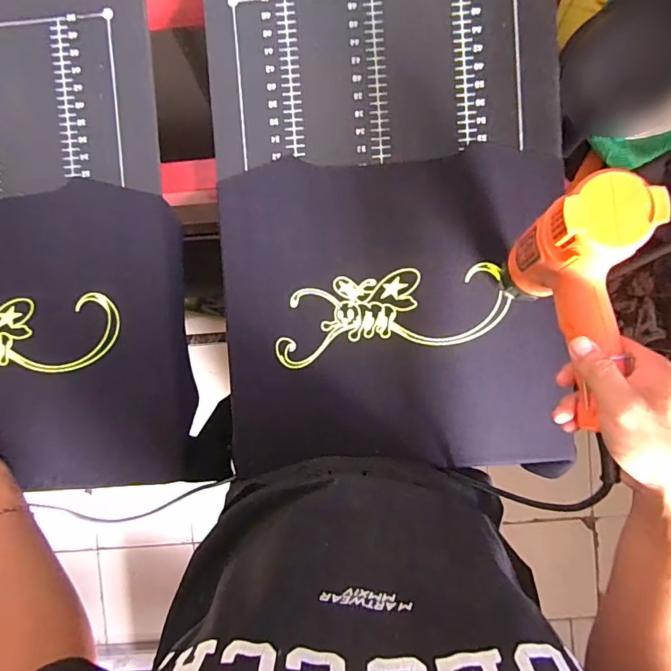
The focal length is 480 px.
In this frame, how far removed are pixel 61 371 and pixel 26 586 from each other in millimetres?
245

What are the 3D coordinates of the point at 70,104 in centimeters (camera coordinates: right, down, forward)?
(-31.9, -27.5, 58.0)

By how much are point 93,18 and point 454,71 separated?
0.428m

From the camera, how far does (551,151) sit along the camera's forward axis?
1.920 ft

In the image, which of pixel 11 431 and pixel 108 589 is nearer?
pixel 11 431

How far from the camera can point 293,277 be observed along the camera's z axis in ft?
1.907

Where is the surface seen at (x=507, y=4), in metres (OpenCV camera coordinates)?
(0.193, -0.373, 0.585)

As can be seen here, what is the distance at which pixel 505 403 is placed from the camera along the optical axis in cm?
58.0

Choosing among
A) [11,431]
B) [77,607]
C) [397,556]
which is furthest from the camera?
[11,431]

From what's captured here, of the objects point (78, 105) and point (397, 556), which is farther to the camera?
point (78, 105)

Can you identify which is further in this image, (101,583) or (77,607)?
(101,583)

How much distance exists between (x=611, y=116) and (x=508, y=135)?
13.2 cm

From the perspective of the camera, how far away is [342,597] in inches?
12.07

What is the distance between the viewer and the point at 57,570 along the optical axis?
47.6cm

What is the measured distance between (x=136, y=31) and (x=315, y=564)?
62.2cm

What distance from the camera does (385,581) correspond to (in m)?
0.326

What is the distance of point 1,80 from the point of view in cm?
58.9

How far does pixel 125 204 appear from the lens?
58.6 cm

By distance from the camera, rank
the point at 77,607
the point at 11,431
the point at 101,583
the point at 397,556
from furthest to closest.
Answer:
the point at 101,583 > the point at 11,431 > the point at 77,607 > the point at 397,556

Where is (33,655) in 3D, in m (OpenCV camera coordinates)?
(-0.274, 0.289, 0.399)

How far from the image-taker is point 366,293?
57.7 cm

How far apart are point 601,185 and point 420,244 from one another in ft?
0.807

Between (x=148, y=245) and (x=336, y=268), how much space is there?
0.232 meters
